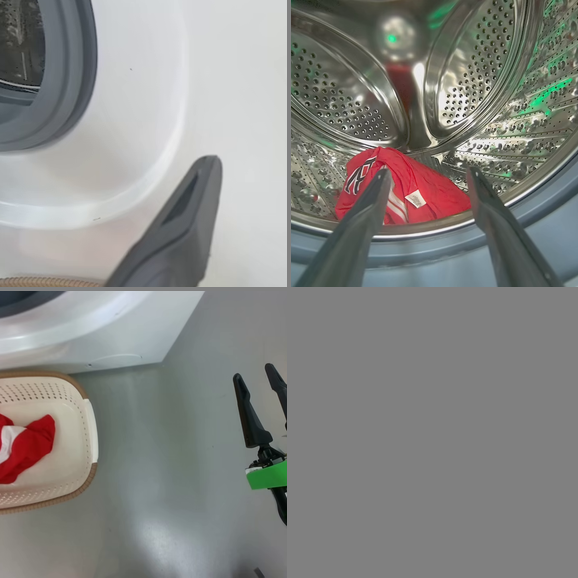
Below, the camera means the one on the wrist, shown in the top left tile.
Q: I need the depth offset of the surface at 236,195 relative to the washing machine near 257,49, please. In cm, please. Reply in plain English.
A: The surface at 236,195 is more remote from the camera than the washing machine near 257,49 by 8.6 cm.
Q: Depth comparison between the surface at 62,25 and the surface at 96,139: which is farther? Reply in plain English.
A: From the camera's viewpoint, the farther of the surface at 62,25 and the surface at 96,139 is the surface at 96,139.
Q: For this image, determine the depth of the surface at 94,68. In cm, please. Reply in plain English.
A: From where the picture was taken, the surface at 94,68 is about 29.0 cm away.
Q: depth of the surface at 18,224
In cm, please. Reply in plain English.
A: From the lens, the surface at 18,224 is about 45.2 cm away.
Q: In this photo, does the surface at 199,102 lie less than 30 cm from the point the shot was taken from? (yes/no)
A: Yes.
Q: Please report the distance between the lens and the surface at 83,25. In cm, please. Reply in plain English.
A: From the viewpoint of this photo, the surface at 83,25 is 26.7 cm away.
